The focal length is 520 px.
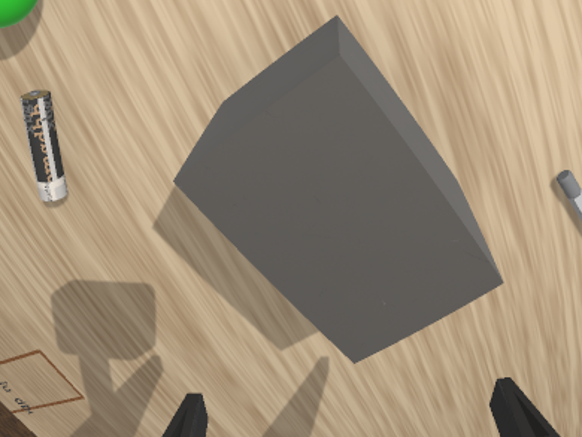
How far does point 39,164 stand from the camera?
214 millimetres

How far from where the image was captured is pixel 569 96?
0.637ft

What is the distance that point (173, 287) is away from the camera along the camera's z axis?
0.855ft

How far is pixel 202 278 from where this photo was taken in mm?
256

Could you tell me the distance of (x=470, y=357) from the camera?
0.273m

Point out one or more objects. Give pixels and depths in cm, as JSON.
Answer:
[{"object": "battery", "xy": [44, 145], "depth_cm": 21.0}, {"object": "block", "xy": [339, 197], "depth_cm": 14.4}]

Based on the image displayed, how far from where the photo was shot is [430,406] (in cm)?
29.6

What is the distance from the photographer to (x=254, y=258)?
6.17 inches

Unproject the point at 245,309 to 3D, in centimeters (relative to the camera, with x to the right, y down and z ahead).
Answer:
(-2.4, 4.7, 26.4)

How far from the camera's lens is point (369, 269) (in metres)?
0.156
